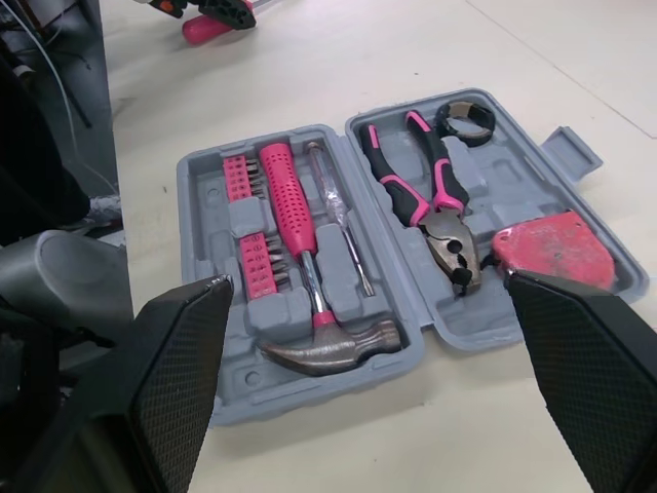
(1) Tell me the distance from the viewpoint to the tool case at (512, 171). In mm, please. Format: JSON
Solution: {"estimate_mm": 280}
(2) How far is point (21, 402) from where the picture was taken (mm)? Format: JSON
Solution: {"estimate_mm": 264}
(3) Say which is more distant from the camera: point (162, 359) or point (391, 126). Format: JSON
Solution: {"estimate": "point (391, 126)"}
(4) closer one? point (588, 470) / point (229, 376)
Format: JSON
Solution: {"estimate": "point (588, 470)"}
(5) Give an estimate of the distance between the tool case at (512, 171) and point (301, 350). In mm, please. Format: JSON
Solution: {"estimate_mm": 190}
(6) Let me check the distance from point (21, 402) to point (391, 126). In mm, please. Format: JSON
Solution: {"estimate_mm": 324}
